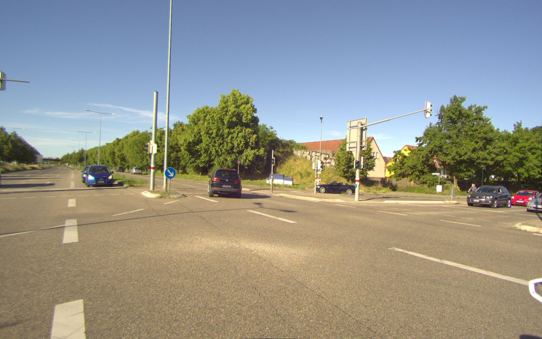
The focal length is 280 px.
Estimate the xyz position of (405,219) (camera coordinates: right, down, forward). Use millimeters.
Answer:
(5284, 1828, 11080)

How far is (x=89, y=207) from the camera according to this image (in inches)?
395

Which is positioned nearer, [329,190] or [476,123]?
[329,190]

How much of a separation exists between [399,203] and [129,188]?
1849cm

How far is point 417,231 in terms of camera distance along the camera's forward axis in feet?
27.3

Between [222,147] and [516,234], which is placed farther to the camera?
[222,147]

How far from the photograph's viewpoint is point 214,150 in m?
38.0

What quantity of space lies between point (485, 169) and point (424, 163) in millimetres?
11098

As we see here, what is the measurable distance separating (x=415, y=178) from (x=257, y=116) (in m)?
25.4

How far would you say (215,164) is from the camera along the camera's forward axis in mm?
45968

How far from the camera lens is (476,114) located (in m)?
37.3

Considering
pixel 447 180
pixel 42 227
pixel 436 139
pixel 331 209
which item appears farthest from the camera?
pixel 447 180

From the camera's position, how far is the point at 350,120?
71.1 feet

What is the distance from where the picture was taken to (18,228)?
6707 millimetres

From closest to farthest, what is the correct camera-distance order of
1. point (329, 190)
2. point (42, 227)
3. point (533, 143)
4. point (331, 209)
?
point (42, 227)
point (331, 209)
point (329, 190)
point (533, 143)

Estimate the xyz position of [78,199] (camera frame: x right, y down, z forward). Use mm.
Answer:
(-8731, 1185, 12444)

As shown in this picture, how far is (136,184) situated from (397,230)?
18.5 meters

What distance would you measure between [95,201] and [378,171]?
2486 inches

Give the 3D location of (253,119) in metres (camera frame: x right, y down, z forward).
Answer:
(-2.87, -7.31, 40.77)

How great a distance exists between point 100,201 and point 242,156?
2644 cm

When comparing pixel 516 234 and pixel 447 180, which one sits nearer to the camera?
pixel 516 234

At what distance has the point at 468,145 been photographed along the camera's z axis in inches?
1473

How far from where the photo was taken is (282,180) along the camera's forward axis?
3617 centimetres
